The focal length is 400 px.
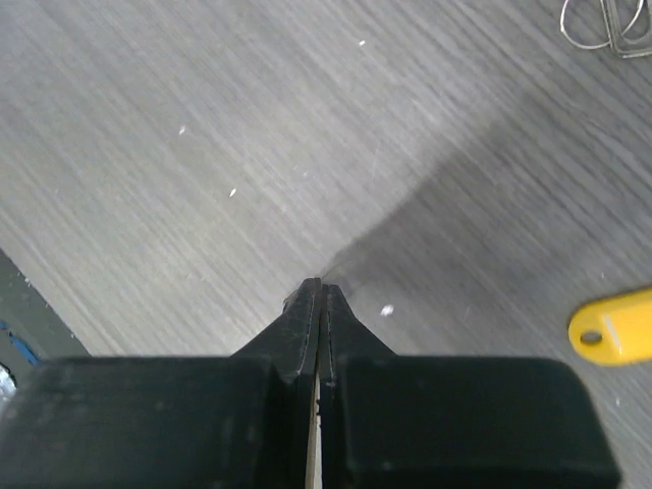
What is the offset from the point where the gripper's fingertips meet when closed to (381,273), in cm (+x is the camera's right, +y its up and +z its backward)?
(2.3, 0.7, -0.3)

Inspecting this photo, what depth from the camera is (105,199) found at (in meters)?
0.203

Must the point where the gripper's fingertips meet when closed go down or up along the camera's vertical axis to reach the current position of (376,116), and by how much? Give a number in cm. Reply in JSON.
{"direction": "up", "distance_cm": 6.1}

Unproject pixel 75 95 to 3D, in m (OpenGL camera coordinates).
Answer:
(-0.120, 0.071, -0.189)

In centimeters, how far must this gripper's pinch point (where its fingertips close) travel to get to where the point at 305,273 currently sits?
1.9

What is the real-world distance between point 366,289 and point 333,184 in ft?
0.141

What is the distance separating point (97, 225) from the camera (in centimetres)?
21.3

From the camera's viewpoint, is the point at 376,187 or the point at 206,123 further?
the point at 206,123

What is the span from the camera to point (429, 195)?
0.135 metres

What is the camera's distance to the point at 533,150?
0.118 m

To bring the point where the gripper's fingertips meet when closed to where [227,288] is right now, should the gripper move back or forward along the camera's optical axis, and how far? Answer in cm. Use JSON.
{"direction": "forward", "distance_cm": 3.8}

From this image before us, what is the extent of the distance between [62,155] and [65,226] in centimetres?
4.2

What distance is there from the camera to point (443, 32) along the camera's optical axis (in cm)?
11.8

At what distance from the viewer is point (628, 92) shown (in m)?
0.105

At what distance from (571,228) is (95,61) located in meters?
0.203

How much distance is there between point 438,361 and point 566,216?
10.8 centimetres

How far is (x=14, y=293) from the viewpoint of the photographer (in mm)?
271

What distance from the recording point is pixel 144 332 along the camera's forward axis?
225 mm

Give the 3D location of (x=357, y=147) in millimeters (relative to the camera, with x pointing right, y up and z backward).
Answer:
(10, 34, -141)

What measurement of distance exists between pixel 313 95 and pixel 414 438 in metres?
0.130

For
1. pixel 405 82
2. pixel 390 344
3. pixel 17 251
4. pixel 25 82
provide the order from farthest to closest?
pixel 17 251, pixel 25 82, pixel 390 344, pixel 405 82

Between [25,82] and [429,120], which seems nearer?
[429,120]

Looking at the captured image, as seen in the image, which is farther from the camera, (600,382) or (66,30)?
(66,30)

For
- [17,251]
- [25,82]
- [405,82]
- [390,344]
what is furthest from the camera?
[17,251]

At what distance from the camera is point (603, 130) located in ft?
0.361

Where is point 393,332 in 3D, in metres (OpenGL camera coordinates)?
(0.026, -0.035, -0.158)
